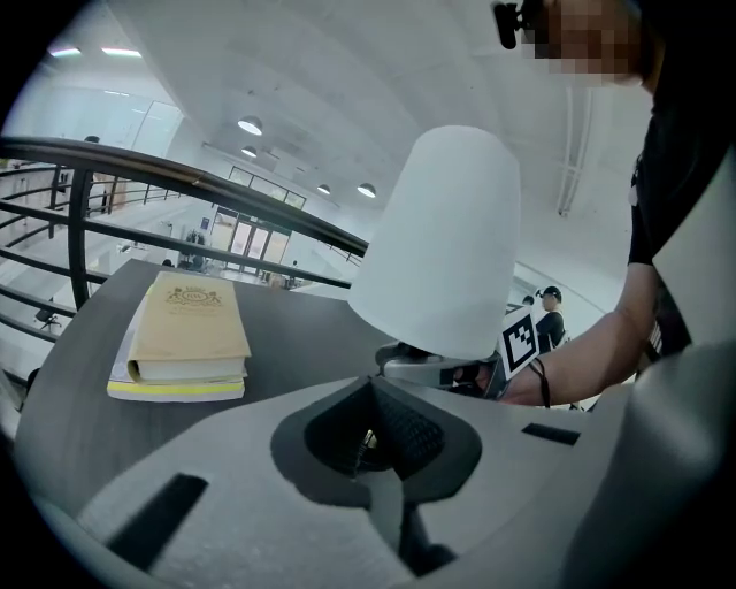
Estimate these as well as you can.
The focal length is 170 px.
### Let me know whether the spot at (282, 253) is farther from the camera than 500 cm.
yep

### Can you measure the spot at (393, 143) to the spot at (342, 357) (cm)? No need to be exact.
around 463 cm

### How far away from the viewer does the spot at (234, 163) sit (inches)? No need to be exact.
around 173 in

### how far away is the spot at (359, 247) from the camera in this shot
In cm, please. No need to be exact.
around 76 cm

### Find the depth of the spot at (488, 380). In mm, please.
around 167 mm

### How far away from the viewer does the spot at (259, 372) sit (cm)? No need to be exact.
around 26 cm

